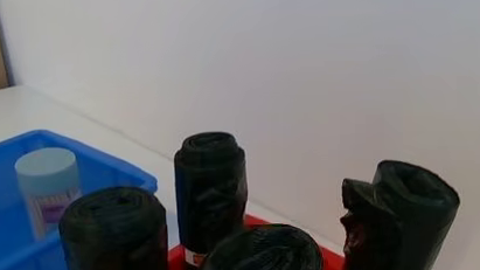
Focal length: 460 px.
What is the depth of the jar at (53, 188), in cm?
37.3
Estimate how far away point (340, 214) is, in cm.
43.3
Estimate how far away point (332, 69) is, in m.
0.382
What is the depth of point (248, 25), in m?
0.423
